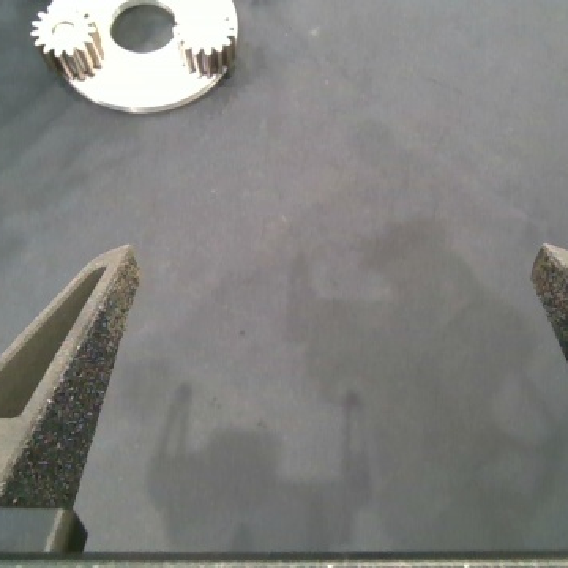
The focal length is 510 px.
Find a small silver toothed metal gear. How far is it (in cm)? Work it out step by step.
Location: (205, 37)
Edges: (180, 47), (235, 47)
Apparent size = 235 - 180 = 55 px
Actual size: about 3.8 cm
Distance from the camera = focal length * actual size / apparent size = 510 * 3.8 / 55 = 35.2 cm
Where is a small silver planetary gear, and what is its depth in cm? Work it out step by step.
Location: (134, 81)
Edges: (44, 56), (234, 56)
Apparent size = 234 - 44 = 190 px
Actual size: about 13.2 cm
Distance from the camera = focal length * actual size / apparent size = 510 * 13.2 / 190 = 35.4 cm
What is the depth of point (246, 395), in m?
0.320
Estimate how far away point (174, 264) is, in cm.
33.9
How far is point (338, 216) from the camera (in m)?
0.355
